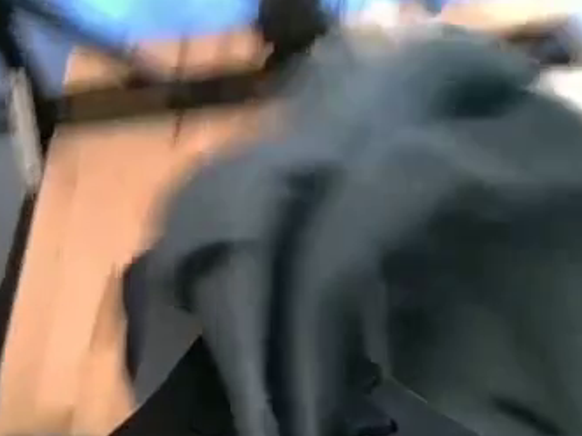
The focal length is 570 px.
1. Pixel (312, 392) vs pixel (134, 104): is the first one farther from the camera?
[a] Yes
[b] No
b
2. Camera-wise, pixel (370, 401) or pixel (83, 285), which is closer?
[a] pixel (370, 401)
[b] pixel (83, 285)
a
3. Estimate how far pixel (134, 104) lies from pixel (312, 392) in the physical scene.
[a] 1986 mm
[b] 816 mm
[c] 1273 mm
b
4. Calculate the distance from pixel (16, 285) to pixel (361, 363).
[a] 349 mm
[b] 682 mm
b
5. Estimate how far from the lens pixel (16, 285) is.
[a] 364 mm
[b] 663 mm
b
6. Can you tell how far pixel (350, 415) is from the camera?
[a] 33 mm
[b] 131 mm
[c] 65 mm
[d] 261 mm
c
